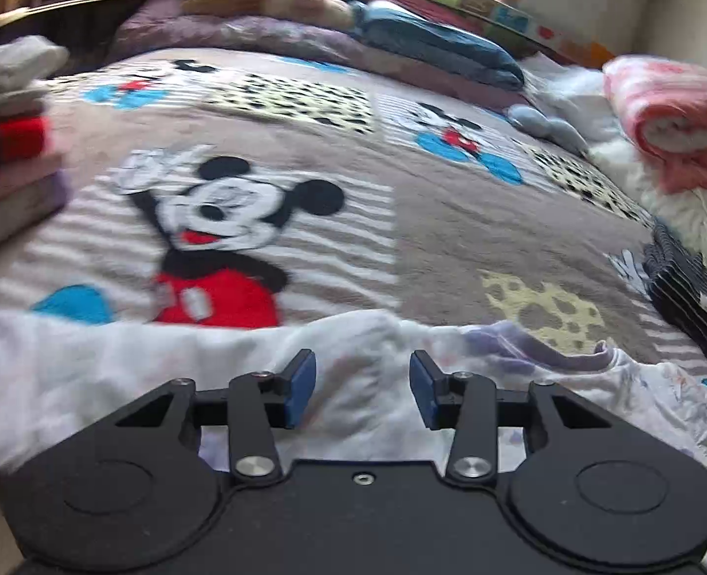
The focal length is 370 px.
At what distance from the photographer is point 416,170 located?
0.42 meters

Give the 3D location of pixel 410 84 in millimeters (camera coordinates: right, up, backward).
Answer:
(156, 564, -898)

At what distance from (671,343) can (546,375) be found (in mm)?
263

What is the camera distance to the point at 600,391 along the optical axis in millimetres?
191

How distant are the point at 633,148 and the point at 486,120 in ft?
1.41

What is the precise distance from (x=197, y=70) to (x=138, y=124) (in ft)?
1.13

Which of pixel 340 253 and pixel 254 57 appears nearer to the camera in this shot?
pixel 340 253

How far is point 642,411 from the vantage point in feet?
0.64

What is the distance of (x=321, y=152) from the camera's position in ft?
1.32

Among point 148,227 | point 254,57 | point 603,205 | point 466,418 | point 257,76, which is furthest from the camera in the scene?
point 254,57

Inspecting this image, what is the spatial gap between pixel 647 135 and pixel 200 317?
0.95m

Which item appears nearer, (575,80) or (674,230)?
(674,230)

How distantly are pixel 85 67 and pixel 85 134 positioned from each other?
51.45 inches

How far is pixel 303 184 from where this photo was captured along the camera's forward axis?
337mm

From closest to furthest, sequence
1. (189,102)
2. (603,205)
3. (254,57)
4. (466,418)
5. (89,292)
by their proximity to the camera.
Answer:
(466,418)
(89,292)
(189,102)
(603,205)
(254,57)

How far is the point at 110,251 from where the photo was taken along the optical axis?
0.22 metres

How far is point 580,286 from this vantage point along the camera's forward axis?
1.064 feet

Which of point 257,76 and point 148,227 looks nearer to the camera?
point 148,227

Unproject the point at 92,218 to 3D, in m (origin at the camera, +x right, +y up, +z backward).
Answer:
(-0.214, 0.054, -0.241)

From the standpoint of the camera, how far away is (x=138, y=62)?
0.66m

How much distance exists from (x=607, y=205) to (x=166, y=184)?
701mm

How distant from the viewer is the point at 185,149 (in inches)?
13.81

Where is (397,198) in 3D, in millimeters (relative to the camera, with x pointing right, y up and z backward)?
(44, 89, -356)
